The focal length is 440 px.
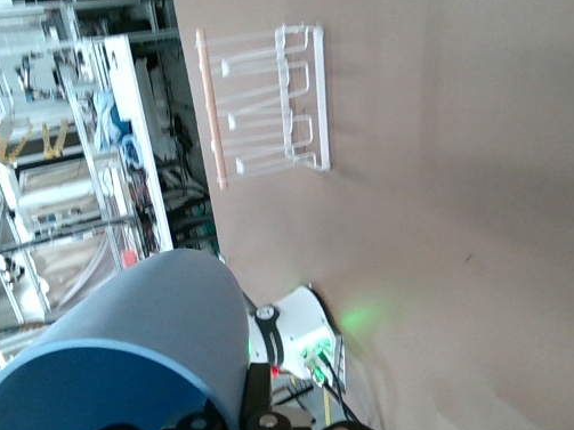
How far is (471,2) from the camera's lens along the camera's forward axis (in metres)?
0.457

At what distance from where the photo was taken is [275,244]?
112.0 cm

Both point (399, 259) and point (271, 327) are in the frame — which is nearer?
point (399, 259)

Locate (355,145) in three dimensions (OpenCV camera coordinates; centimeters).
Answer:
(10.7, -10.9, 70.2)

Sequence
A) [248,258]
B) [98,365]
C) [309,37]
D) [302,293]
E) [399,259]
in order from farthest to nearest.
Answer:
[248,258] → [302,293] → [309,37] → [399,259] → [98,365]

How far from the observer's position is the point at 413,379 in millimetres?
725

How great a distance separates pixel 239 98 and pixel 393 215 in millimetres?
511

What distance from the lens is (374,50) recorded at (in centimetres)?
60.5

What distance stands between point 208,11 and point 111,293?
1120 mm

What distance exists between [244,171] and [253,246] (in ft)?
1.833

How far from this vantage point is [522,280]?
1.608ft

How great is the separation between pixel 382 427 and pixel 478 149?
614mm

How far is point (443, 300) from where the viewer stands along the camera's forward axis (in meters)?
0.612

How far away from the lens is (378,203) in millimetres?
686

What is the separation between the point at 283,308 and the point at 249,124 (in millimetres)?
405

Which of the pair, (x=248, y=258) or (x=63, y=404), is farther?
(x=248, y=258)

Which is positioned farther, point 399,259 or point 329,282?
point 329,282

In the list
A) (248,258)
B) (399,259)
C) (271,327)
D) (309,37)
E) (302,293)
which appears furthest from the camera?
(248,258)

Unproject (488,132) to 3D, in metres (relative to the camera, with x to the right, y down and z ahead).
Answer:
(0.216, -0.088, 0.480)

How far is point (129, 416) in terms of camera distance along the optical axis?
17.4 centimetres

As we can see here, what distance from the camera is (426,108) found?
55.0 cm

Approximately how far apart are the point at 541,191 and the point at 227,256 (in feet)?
4.031

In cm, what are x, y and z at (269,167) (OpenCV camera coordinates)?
(-3.7, -10.1, 94.2)
